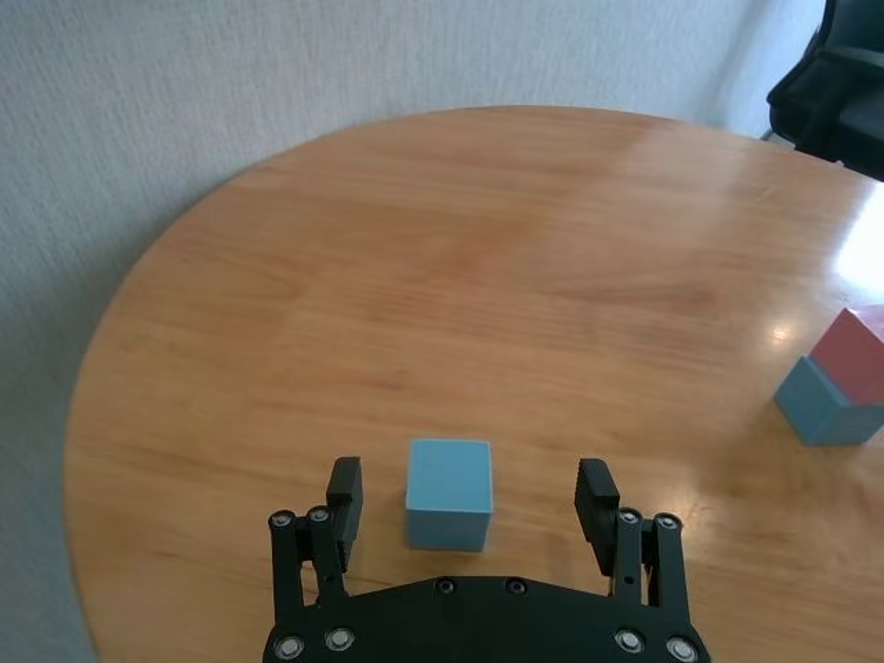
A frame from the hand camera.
Does the light blue building block at x=449, y=496 have a width larger than 70mm? Return a boolean. Answer: false
If I'm looking through this camera, how far away is the light blue building block at x=449, y=496? Answer: around 191mm
